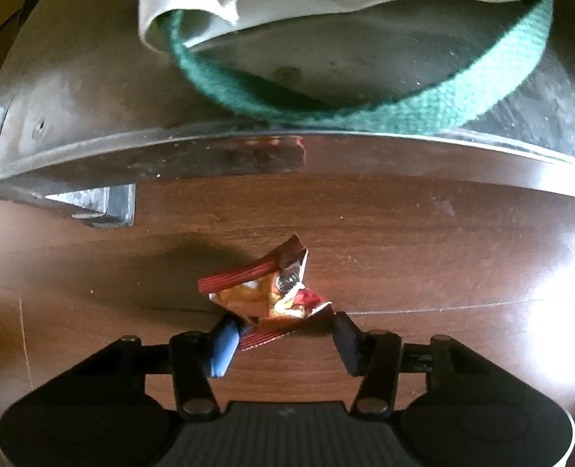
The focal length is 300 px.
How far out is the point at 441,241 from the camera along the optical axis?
0.513ft

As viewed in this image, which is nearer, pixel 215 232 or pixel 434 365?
pixel 434 365

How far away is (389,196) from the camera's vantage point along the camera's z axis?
0.16m

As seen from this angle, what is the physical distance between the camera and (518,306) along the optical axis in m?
0.15

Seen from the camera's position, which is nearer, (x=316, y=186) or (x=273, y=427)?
(x=273, y=427)

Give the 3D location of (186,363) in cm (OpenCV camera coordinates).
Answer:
(-3.0, 3.9, 7.9)

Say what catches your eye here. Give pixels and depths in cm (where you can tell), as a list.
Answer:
- green woven strap (427, 103)
- wooden floor (407, 262): 15.6 cm

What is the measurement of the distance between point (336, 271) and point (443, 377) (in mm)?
96

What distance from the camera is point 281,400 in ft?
0.49

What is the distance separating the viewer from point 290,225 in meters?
0.16

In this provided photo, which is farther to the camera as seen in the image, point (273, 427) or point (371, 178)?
point (371, 178)

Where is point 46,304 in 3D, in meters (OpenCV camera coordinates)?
(-0.183, 0.050, 0.162)

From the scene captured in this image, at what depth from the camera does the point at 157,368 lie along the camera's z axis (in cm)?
8.4

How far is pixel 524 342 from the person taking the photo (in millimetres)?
146

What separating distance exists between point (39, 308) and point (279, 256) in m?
0.20

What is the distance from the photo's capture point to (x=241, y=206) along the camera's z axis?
0.16 metres

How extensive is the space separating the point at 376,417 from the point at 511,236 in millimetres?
169

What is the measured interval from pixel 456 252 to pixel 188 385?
0.16m
